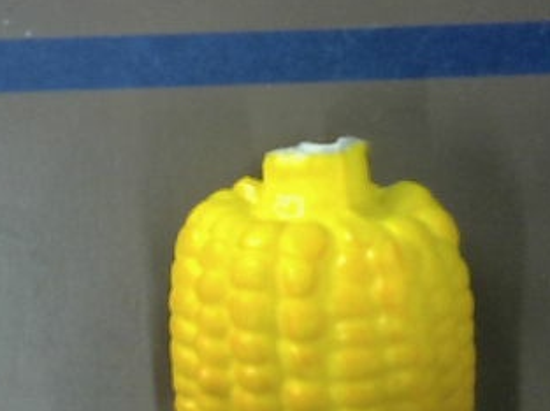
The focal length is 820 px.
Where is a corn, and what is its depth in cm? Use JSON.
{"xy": [325, 355], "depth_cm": 12.0}
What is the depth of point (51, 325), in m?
0.165
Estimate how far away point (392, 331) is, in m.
0.121
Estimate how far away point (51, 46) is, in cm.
15.4
